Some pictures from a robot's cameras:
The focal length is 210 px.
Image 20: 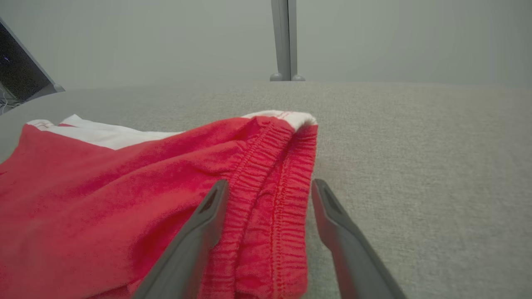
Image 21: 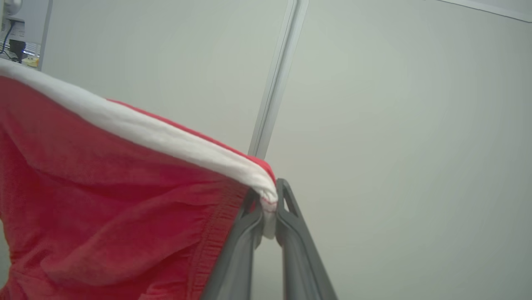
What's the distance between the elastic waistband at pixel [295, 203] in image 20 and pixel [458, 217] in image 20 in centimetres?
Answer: 10.4 centimetres.
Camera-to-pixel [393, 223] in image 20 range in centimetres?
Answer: 12.3 centimetres.
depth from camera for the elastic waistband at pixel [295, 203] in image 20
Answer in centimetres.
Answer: 10.8 centimetres.
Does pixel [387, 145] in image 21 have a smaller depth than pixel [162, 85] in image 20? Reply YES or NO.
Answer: NO.
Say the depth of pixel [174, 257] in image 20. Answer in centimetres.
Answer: 6.5 centimetres.
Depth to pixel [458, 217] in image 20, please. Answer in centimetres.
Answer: 12.1 centimetres.
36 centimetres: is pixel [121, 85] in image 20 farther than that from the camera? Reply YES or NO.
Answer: YES.
